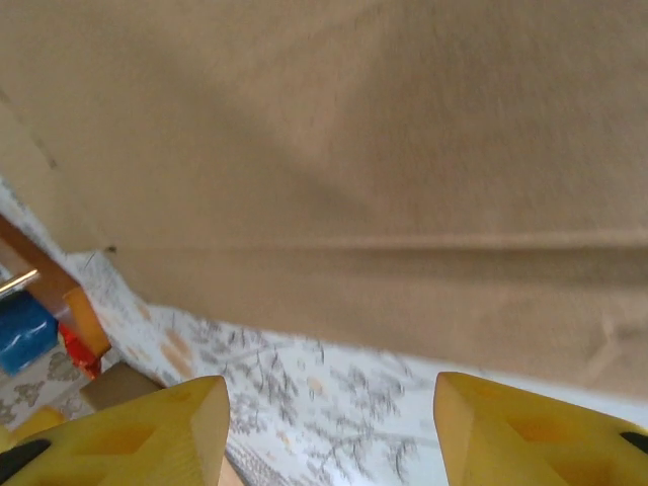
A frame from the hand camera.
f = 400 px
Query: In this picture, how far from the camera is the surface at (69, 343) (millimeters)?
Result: 460
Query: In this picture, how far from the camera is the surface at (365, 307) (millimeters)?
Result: 125
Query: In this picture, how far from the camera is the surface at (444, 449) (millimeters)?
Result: 87
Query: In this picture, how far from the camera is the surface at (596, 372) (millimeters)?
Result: 91
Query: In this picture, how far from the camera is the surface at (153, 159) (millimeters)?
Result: 151
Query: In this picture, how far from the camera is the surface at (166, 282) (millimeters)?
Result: 220
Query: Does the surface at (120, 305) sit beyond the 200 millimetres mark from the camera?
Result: Yes
